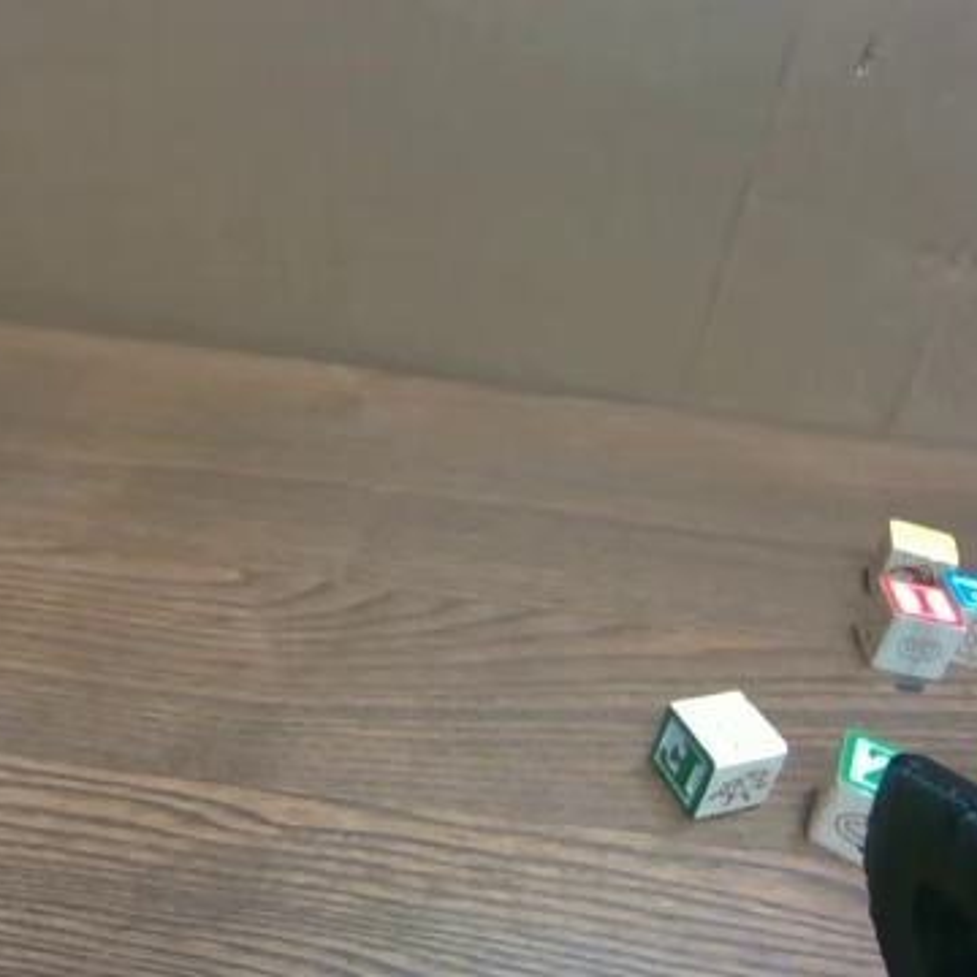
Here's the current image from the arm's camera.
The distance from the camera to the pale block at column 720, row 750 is 29.6 cm.
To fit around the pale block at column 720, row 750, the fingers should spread 4.1 cm.
